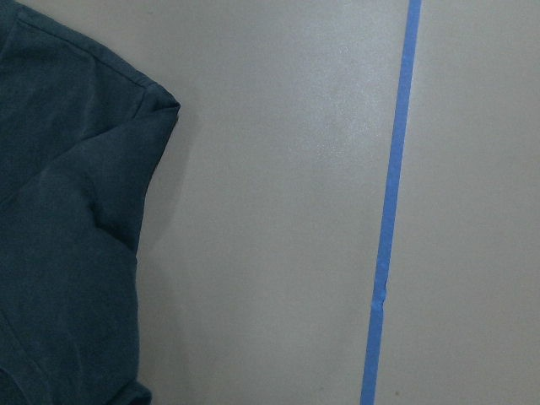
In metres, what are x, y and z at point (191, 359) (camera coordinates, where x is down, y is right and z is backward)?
(0.116, -0.058, -0.285)

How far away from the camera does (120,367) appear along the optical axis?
0.26 m

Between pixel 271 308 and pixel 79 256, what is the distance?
14.2 cm

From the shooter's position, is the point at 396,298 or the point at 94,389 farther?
the point at 396,298

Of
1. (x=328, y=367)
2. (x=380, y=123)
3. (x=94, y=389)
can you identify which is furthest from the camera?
(x=380, y=123)

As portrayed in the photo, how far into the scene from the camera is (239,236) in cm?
29.8

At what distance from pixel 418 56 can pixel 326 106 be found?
8.9 cm

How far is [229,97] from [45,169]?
152mm

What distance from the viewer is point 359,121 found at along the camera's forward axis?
1.024ft

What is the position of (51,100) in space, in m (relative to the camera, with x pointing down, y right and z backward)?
(-0.080, -0.175, -0.309)

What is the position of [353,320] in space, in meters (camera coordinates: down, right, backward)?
(0.088, 0.061, -0.290)

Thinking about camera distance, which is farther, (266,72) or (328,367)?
(266,72)

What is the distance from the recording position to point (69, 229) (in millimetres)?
282

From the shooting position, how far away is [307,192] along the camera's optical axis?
30.3 centimetres

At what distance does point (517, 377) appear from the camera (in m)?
0.29

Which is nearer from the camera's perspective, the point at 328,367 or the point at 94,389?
the point at 94,389

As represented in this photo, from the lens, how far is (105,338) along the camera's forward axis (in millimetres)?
261

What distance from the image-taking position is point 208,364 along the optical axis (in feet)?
0.93

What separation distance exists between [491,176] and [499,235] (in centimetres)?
4.7

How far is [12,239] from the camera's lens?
0.29m

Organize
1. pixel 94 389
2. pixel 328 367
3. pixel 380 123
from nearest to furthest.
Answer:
pixel 94 389, pixel 328 367, pixel 380 123

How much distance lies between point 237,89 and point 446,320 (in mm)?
240

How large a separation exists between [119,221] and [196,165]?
0.07 metres
